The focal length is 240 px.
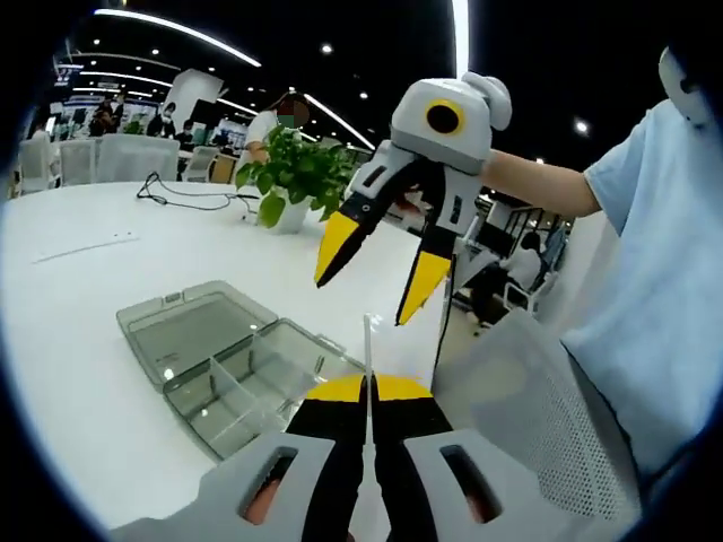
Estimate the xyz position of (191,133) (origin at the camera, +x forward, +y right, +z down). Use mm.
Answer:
(2420, -2666, -2056)

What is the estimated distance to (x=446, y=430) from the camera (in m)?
0.059

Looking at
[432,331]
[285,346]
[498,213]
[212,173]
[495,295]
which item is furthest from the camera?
[498,213]

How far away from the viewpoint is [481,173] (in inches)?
6.45

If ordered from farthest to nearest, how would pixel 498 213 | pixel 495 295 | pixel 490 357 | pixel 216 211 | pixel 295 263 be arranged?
pixel 498 213 > pixel 495 295 > pixel 216 211 > pixel 295 263 > pixel 490 357

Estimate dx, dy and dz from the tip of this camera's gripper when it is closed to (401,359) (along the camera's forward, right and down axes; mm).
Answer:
(222, 47, 76)

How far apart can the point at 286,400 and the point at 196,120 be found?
404.3 centimetres

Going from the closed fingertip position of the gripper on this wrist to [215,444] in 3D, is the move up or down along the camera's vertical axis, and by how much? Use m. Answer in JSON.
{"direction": "down", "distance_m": 0.079}

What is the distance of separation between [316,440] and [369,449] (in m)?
0.174

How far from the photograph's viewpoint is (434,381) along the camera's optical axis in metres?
0.339

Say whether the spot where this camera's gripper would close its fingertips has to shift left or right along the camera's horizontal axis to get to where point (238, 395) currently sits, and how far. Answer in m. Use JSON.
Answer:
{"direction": "left", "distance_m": 0.105}

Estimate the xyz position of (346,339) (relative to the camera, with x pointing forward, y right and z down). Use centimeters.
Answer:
(33.6, -3.1, 10.1)

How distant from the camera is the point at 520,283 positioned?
2.310 metres

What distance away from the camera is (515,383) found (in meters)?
0.212

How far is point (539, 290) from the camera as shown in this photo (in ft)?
6.812

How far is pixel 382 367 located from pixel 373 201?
0.761ft

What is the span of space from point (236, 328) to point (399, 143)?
24.2cm

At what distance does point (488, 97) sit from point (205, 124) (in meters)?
4.089

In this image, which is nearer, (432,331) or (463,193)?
(463,193)

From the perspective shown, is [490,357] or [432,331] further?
[432,331]

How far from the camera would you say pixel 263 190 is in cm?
58.0

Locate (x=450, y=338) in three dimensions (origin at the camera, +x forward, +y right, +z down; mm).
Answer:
(2195, 815, 678)

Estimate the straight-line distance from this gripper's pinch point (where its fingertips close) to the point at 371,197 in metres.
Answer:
0.119

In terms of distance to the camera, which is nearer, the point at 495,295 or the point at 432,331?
the point at 432,331

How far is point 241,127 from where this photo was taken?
13.572 feet

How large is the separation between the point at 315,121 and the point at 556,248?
5278 mm

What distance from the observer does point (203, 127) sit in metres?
2.511
